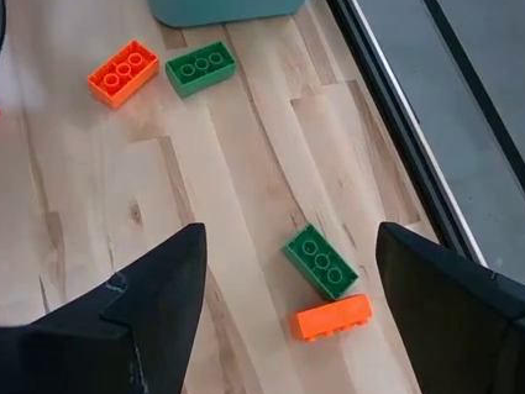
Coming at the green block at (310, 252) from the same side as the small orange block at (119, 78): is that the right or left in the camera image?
left

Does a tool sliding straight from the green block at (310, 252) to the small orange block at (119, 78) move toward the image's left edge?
yes

